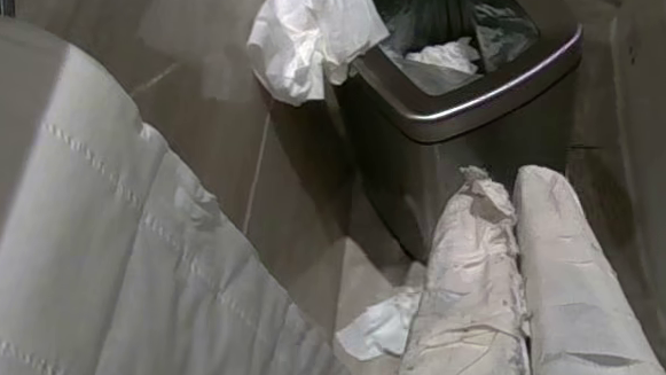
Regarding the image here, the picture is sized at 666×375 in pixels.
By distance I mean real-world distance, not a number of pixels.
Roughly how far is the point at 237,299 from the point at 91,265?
0.282 ft

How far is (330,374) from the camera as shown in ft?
1.257

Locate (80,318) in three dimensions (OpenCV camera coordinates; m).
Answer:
(-0.062, 0.033, 0.193)

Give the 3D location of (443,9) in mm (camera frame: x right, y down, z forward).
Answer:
(112, -177, 743)

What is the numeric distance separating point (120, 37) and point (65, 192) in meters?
0.224

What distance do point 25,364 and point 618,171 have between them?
0.812 m

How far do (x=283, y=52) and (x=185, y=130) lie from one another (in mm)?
150

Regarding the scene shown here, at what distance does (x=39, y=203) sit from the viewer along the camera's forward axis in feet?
0.605

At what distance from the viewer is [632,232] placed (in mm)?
818

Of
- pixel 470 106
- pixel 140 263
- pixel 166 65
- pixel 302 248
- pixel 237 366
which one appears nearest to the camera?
pixel 140 263

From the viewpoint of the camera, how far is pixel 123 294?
0.691 ft

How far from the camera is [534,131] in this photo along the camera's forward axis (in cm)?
62.0

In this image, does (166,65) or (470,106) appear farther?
(470,106)

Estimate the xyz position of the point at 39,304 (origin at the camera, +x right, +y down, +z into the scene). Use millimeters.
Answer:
(-67, 27, 180)

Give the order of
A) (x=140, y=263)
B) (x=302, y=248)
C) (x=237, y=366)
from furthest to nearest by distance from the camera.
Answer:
(x=302, y=248) > (x=237, y=366) > (x=140, y=263)

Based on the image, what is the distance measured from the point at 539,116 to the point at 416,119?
0.119 meters

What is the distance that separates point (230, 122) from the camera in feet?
1.788

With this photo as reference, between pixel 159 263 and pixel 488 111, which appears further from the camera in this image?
pixel 488 111

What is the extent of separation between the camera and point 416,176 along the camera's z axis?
0.626m

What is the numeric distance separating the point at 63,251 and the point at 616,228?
0.750m

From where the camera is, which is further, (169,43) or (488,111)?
(488,111)

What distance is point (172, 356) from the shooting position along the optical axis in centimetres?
23.5

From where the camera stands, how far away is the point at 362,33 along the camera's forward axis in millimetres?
586
